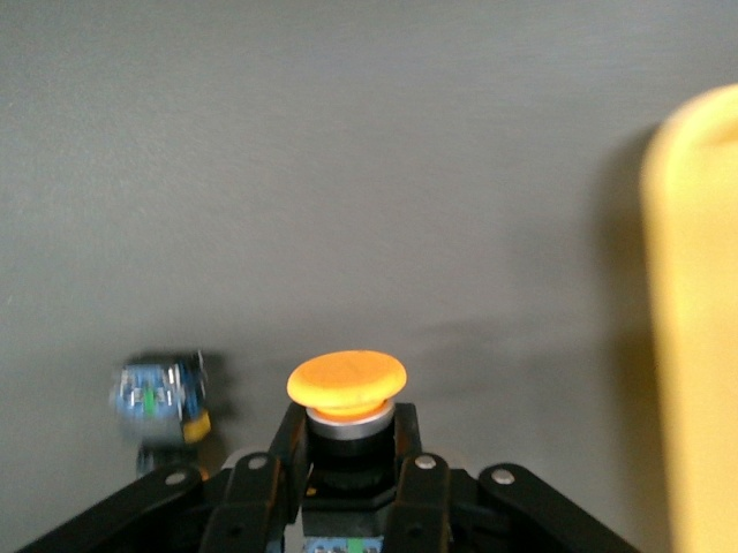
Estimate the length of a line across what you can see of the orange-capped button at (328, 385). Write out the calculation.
Real size ≈ 3.7 cm
Edges: (287, 385), (404, 385)
Size in the image = 404 - 287 = 117 px
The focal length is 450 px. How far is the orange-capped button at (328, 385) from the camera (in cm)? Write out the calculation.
Depth = focal length · real size / size in the image = 450 · 3.7 / 117 = 14.2 cm
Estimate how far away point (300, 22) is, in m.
0.211
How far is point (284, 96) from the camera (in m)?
0.218
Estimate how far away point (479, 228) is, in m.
0.225
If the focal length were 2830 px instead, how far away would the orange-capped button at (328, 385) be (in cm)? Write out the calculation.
Depth = focal length · real size / size in the image = 2830 · 3.7 / 117 = 89.5 cm
